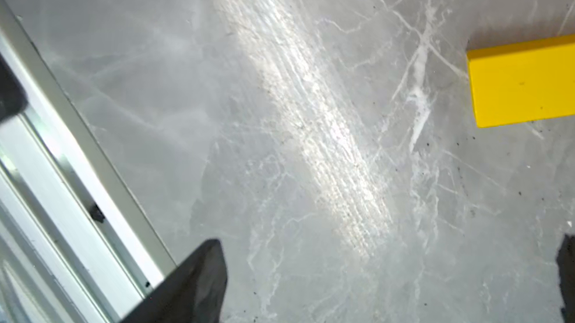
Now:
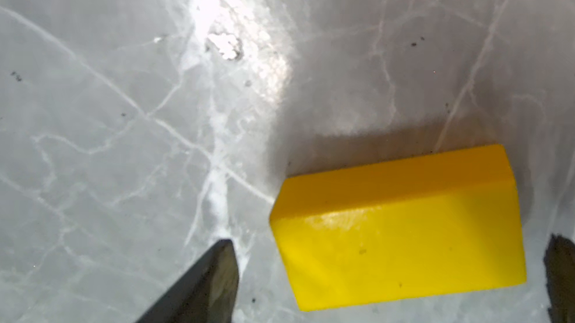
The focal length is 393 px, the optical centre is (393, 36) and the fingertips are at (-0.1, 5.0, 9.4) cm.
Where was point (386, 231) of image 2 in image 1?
[537, 69]
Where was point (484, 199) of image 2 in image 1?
out of view
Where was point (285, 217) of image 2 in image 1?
[478, 58]
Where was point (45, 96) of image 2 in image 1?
out of view
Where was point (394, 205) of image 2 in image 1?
[544, 51]
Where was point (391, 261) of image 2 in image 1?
[538, 90]
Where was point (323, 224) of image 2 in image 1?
[500, 64]
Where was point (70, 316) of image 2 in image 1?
[300, 156]
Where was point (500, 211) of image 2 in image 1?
out of view
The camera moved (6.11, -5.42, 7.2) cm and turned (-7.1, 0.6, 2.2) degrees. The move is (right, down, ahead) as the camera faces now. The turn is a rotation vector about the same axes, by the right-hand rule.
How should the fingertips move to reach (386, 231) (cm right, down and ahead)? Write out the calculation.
Match in image 1: (537, 69)
Lens distortion: small
Without the rotation = (537, 69) rotated by (7.1, -0.6, -2.2) degrees = (532, 15)
Shift in y = 15 − 231 = -216 px
Pixels from centre = 15 − 36 = -21 px
Depth = (focal length × move down − pixels from centre × move ahead) ÷ shift = (393 × (-5.42) − (-21) × 7.2) ÷ (-216) = (-2130.06 − (-151.2)) ÷ (-216) = -1978.86 ÷ (-216) = 9.2 cm
Right of the camera ≈ -0.2 cm
Down from the camera ≈ 4.3 cm
From the fingertips = (right, down, depth) − fingertips = (-0.2, 4.3, 9.2) − (-0.1, 5.0, 9.4) = (-0.1, -0.7, -0.2) cm
Between the fingers? yes
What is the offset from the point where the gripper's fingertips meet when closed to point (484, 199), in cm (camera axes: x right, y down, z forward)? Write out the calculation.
Match in image 1: out of view, so can't triangulate
Depth ≈ 9.2 cm
Right of the camera ≈ 2.1 cm
Down from the camera ≈ 3.6 cm
From the fingertips = (right, down, depth) − fingertips = (2.1, 3.6, 9.2) − (-0.1, 5.0, 9.4) = (2.2, -1.4, -0.2) cm
Between the fingers? maybe
